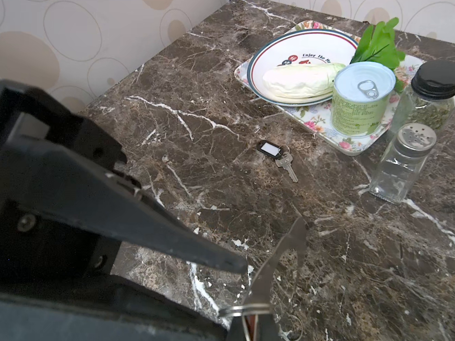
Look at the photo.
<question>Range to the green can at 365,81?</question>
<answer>It's 30.6cm away.</answer>
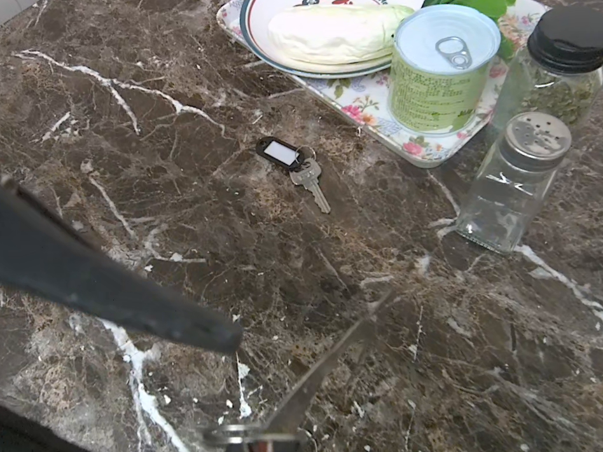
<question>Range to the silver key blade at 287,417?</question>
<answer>It's 26.2cm away.</answer>
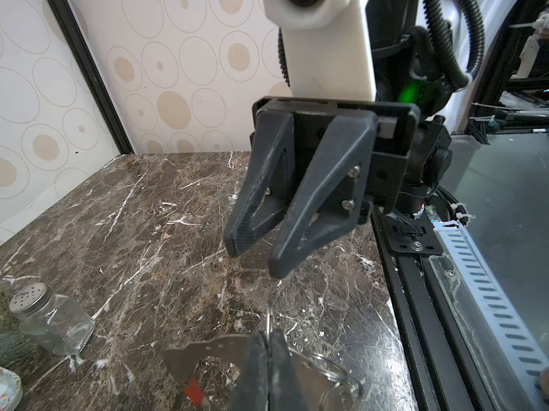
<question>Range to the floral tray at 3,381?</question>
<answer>It's 26.6cm away.</answer>
